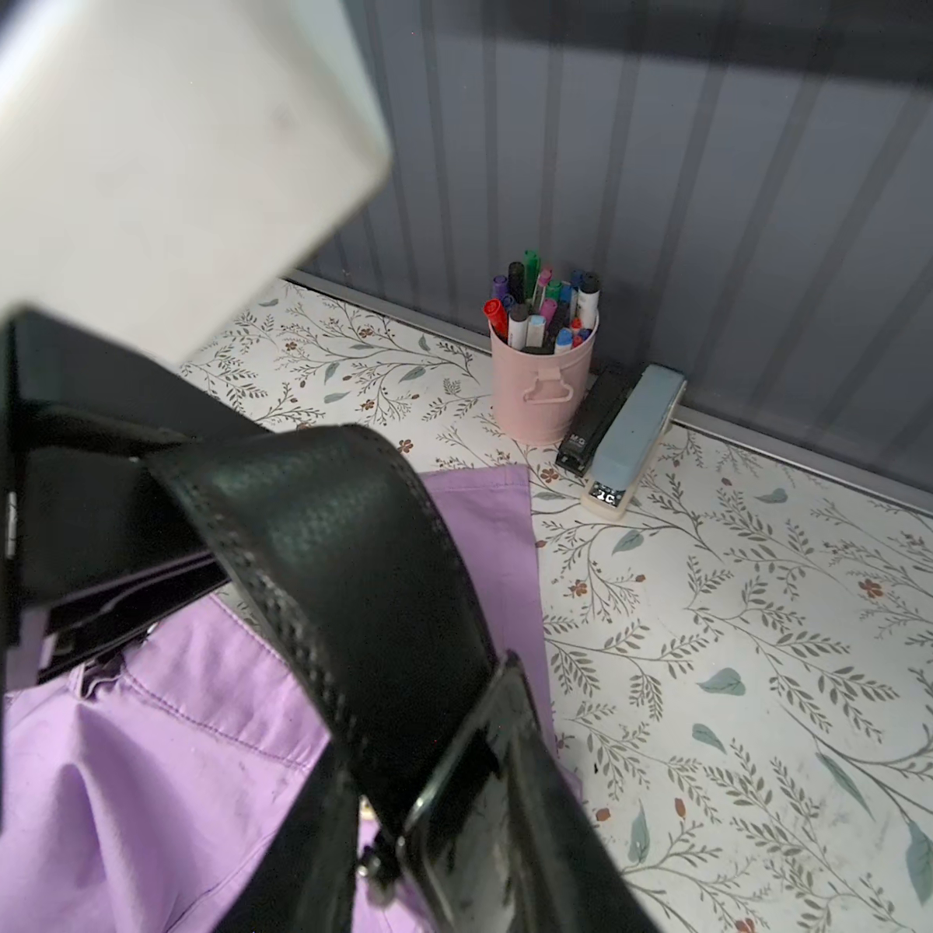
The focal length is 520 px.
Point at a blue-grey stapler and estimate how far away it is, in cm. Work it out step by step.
Position in the image: (630, 442)
Edges: (596, 511), (666, 368)
Span in pixels = √((666 - 596)² + (511 - 368)²) = 159 px
Real span ≈ 14.4 cm
Depth = focal length × real span / span in pixels = 520 × 14.4 / 159 = 47.1 cm
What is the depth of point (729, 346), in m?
0.473
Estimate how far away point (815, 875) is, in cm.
31.8
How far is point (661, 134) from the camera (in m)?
0.386
